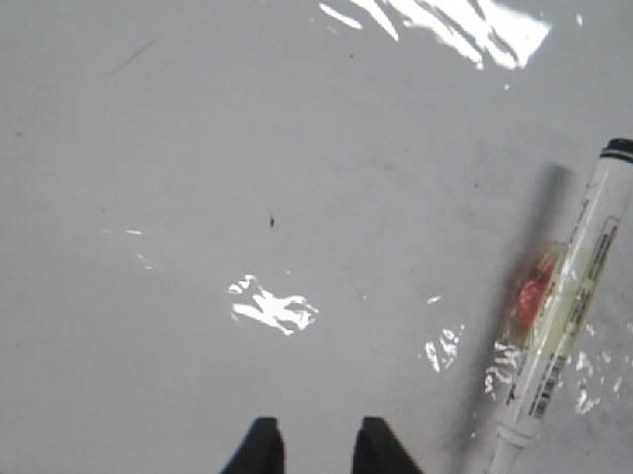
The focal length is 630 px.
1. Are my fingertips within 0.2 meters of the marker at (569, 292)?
Yes
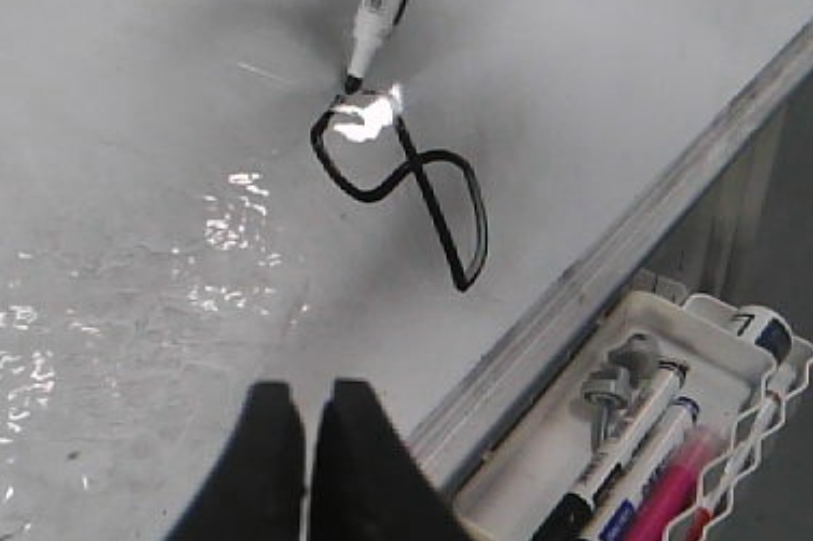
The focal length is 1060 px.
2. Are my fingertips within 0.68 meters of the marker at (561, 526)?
Yes
